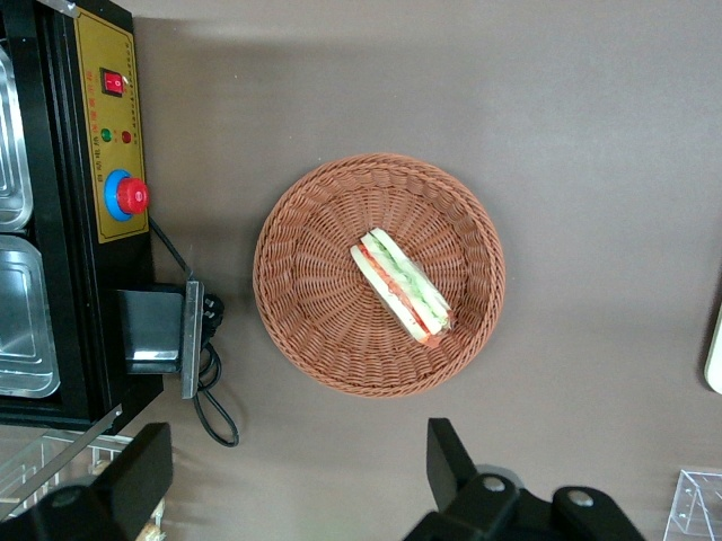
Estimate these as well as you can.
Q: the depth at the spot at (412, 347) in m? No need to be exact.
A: 0.56 m
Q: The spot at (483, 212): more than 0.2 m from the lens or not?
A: yes
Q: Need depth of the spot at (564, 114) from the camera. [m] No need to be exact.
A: 0.50 m
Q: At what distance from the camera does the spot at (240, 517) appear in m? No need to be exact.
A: 0.67 m
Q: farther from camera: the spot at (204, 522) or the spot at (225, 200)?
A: the spot at (204, 522)
